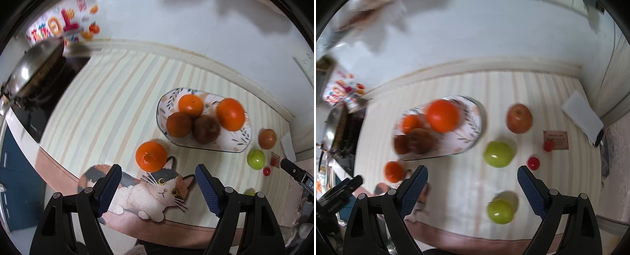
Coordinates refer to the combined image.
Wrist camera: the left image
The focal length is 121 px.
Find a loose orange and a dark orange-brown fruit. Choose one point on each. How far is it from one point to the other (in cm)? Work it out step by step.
Loose orange: at (151, 156), depth ≈ 22.7 cm
Dark orange-brown fruit: at (178, 124), depth ≈ 23.7 cm
Offset across the image ≈ 8.1 cm
Depth offset = 23.7 - 22.7 = 1.0 cm
Distance = √(offset across the image² + depth offset²) = √(8.1² + 1.0²) = 8.2 cm
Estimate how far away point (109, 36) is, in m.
0.339
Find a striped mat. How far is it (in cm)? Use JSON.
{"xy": [110, 102], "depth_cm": 31.4}
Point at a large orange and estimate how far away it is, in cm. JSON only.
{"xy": [230, 114], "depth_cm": 23.8}
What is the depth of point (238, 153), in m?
0.280
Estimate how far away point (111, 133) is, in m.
0.288
